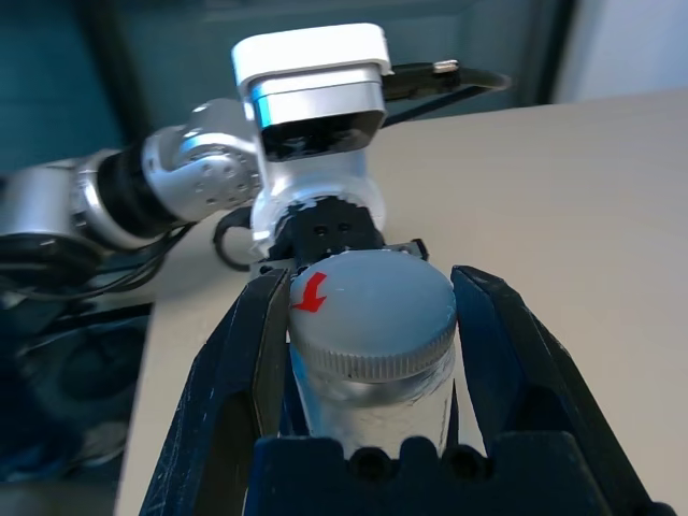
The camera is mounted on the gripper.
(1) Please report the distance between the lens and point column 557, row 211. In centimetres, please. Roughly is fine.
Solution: Around 48 cm.
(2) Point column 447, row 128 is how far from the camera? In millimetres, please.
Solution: Around 696 mm.
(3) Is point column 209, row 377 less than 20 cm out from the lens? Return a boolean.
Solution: True
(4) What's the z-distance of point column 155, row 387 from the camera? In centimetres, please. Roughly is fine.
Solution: Around 33 cm.
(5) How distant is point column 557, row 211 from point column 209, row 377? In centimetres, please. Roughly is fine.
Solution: Around 49 cm.
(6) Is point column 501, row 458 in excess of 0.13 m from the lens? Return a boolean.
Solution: False
